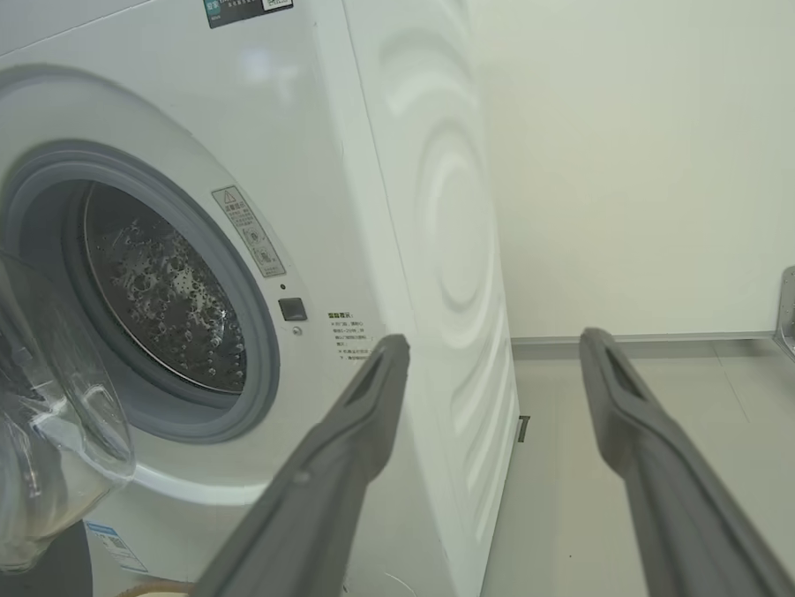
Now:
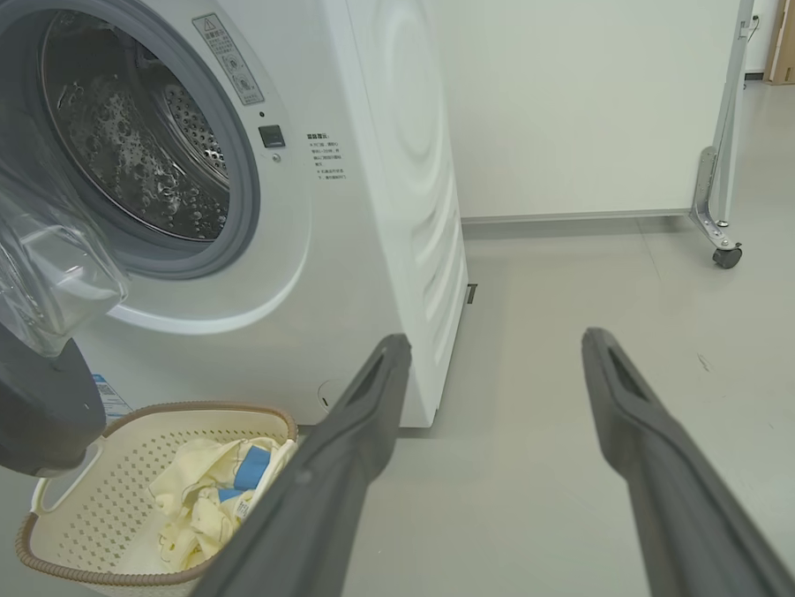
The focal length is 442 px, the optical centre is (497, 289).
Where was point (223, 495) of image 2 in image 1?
out of view
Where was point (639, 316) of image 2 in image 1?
[725, 474]
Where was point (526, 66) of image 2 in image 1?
[581, 189]
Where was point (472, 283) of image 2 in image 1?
[524, 416]
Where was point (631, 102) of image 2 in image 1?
[697, 221]
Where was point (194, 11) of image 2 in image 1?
[214, 183]
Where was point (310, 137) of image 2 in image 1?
[331, 316]
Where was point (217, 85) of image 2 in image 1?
[237, 255]
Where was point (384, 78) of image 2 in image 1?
[423, 236]
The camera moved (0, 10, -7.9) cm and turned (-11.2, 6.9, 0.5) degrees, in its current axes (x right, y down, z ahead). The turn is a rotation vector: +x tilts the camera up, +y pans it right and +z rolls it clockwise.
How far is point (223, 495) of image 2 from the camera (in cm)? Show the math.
Same point in image 1: out of view, so can't triangulate
Depth by eye ≈ 52.8 cm
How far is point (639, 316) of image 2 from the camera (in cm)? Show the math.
Same point in image 1: (725, 474)
Lens distortion: small
With the camera's turn undone = (725, 474) rotated by (11.2, -6.9, -0.5) degrees = (652, 371)
Shift in y = 371 - 316 = 55 px
Pixels from centre = 371 - 289 = 82 px
Depth = (focal length * move down - pixels from centre * move ahead) / shift = (442 * 10 - 82 * (-7.9)) / 55 = (4420 - (-647.8)) / 55 = 5067.8 / 55 = 92.1 cm
